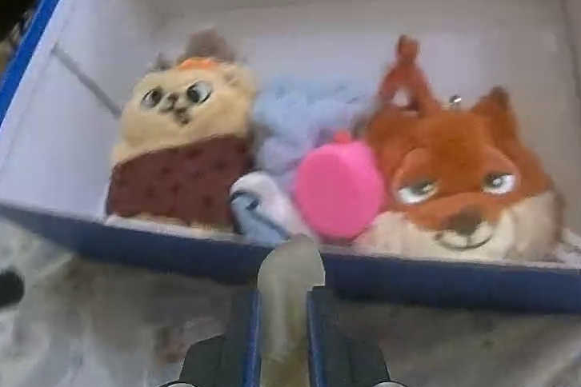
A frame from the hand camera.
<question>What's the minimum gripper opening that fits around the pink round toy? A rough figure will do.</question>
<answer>approximately 46 mm</answer>
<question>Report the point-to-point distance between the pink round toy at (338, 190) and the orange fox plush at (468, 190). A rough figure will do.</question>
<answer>approximately 62 mm</answer>
